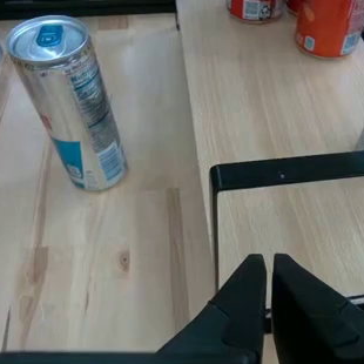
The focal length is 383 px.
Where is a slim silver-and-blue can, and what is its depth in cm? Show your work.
Position in the image: (75, 100)
Opposite edges: (40, 116), (105, 86)
Size in the image = sqrt((105 - 40)**2 + (116 - 86)**2) = 72 px
True size ~ 5.0 cm
Distance from the camera = focal length * true size / size in the image = 383 * 5.0 / 72 = 26.6 cm
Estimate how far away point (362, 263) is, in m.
0.259
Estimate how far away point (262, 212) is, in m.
0.280
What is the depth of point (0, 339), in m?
0.265
